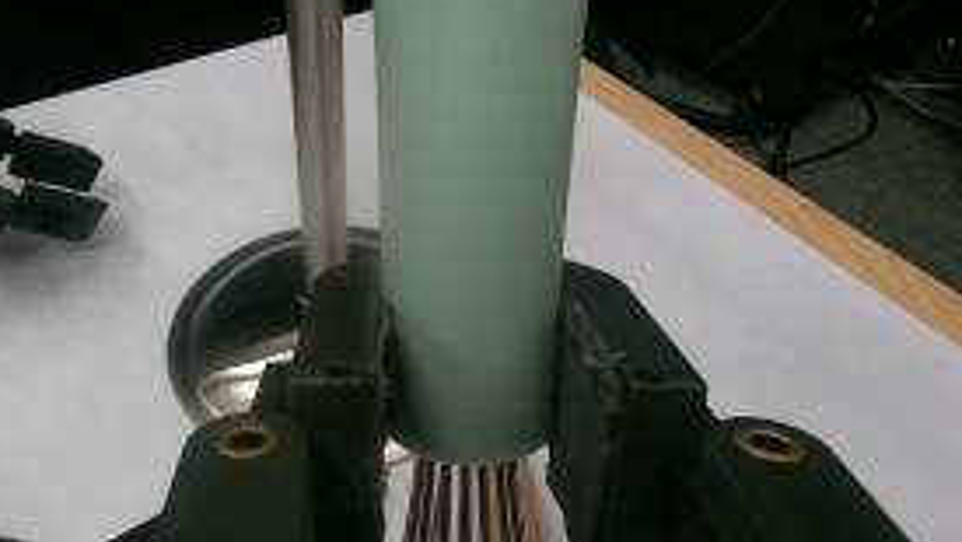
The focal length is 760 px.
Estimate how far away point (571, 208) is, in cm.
42.1
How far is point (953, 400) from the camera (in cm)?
33.3
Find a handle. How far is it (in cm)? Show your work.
Pixel: (481, 134)
Endpoints: (379, 166), (568, 166)
Size in pixels = 568 - 379 = 189 px
Physical size: about 2.1 cm
Distance from the camera = focal length * physical size / size in pixels = 760 * 2.1 / 189 = 8.4 cm
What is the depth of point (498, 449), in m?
0.093
